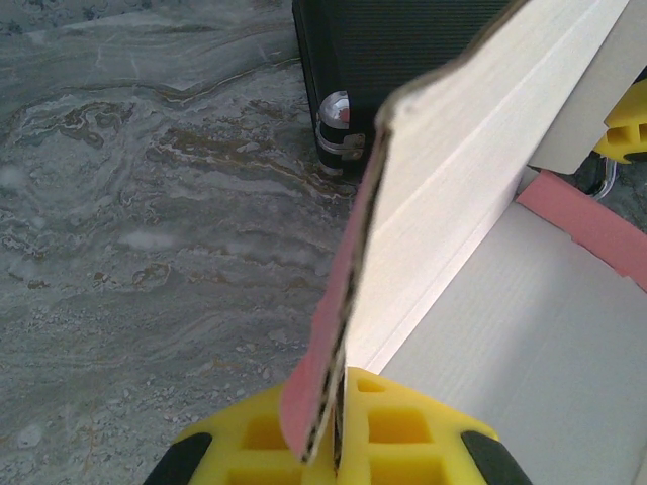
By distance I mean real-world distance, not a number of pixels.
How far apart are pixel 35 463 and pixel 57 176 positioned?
0.177 m

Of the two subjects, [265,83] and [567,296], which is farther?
[265,83]

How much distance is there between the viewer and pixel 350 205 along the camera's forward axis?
0.268m

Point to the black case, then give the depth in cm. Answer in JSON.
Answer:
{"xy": [404, 41], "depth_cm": 25.7}

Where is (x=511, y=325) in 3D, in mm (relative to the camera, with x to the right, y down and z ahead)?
(102, 46, 220)

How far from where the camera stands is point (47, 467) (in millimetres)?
182

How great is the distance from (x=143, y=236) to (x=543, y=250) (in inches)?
9.88

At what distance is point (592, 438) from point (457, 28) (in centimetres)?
25.9

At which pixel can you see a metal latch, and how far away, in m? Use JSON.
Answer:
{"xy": [339, 125], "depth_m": 0.230}

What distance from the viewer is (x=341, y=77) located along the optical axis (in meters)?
0.235

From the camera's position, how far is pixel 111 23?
1.172ft

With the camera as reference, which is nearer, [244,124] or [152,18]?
[244,124]

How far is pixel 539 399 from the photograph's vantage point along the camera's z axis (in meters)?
0.209

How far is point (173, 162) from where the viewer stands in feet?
0.914

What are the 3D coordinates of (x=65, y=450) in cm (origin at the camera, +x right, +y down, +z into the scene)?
(-12.5, 9.8, 18.6)

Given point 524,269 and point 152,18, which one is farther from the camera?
point 152,18

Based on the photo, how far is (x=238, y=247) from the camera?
247mm

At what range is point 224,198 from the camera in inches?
10.43

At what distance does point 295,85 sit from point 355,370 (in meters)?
0.290

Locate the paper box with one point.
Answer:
(475, 172)
